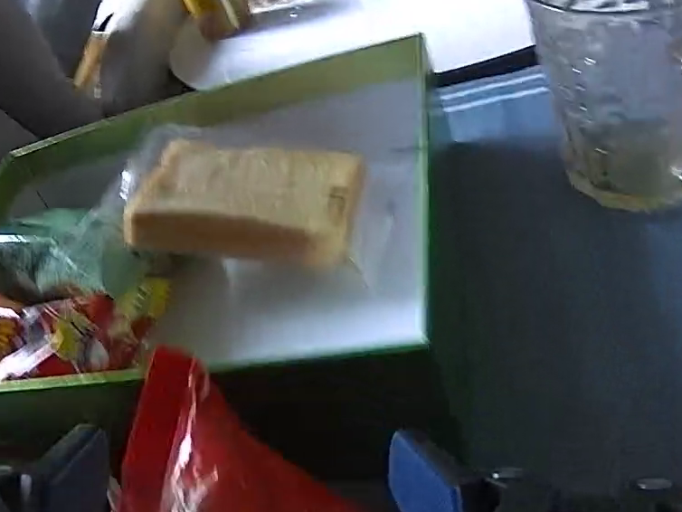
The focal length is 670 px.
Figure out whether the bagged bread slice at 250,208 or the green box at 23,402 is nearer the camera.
green box

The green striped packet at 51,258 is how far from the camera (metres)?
0.326

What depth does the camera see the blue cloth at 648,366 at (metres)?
0.206

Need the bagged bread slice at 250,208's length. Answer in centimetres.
11.8

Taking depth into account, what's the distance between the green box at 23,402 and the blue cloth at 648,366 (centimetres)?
22.7

